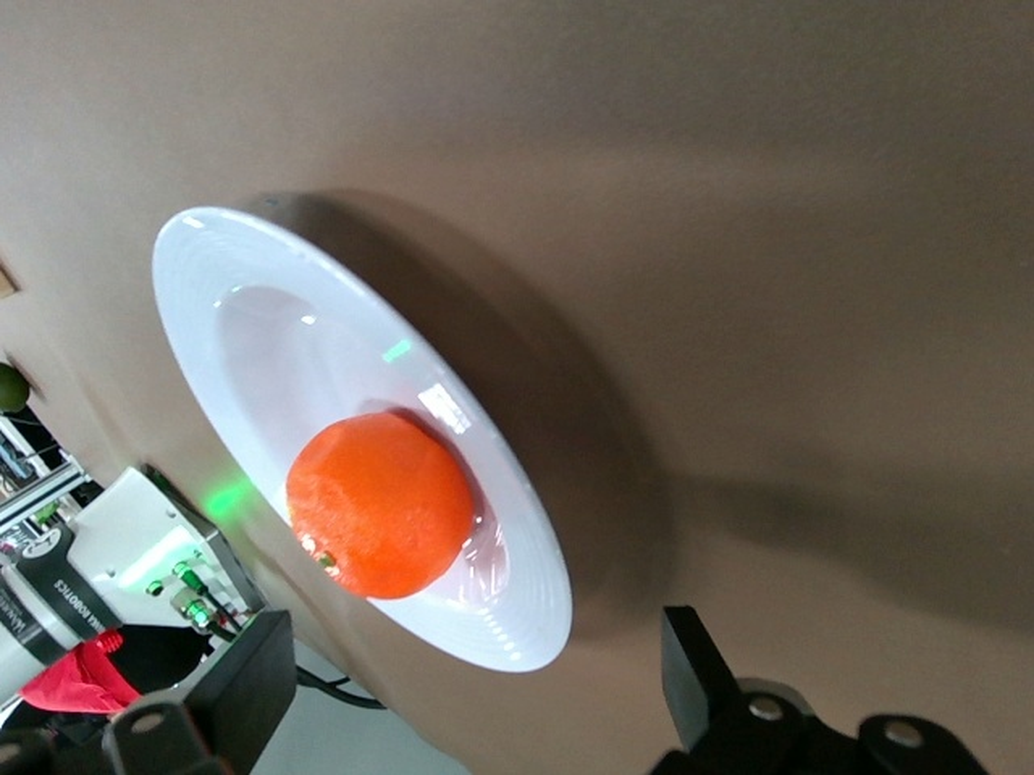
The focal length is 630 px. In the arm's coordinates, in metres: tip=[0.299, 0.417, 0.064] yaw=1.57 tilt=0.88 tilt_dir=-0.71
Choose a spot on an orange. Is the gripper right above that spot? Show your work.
Orange: at (378, 493)
Spot straight below the gripper: (549, 536)
Gap right in the picture ~ -0.066 m
Gap up in the picture ~ -0.020 m, ignoring height (the point only appears above the landing spot because of the viewpoint)
Picture right, in the arm's axes = (cos(yaw), sin(yaw)) = (cos(1.57), sin(1.57)) = (0.001, 1.000)
Picture up, in the arm's axes = (-sin(yaw), cos(yaw)) = (-1.000, 0.001)
Move = gap right * picture right + gap up * picture up = -0.066 * (0.001, 1.000) + (-0.020) * (-1.000, 0.001) = (0.020, -0.066) m
Target = tip + move = (0.299, 0.417) + (0.020, -0.066) = (0.319, 0.351) m
Length of the move = sqrt(0.020**2 + (-0.066)**2) = 0.069 m
Lined up (within 0.02 m)? 0.069 >= 0.02, so no
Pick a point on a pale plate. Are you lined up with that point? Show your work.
Pale plate: at (288, 347)
Spot straight below the gripper: (549, 536)
Gap right in the picture ~ -0.145 m
Gap up in the picture ~ -0.009 m, ignoring height (the point only appears above the landing spot because of the viewpoint)
Picture right, in the arm's axes = (cos(yaw), sin(yaw)) = (cos(1.57), sin(1.57)) = (0.001, 1.000)
Picture up, in the arm's axes = (-sin(yaw), cos(yaw)) = (-1.000, 0.001)
Move = gap right * picture right + gap up * picture up = -0.145 * (0.001, 1.000) + (-0.009) * (-1.000, 0.001) = (0.009, -0.145) m
Target = tip + move = (0.299, 0.417) + (0.009, -0.145) = (0.308, 0.272) m
Length of the move = sqrt(0.009**2 + (-0.145)**2) = 0.145 m
Lined up (within 0.02 m)? 0.145 >= 0.02, so no
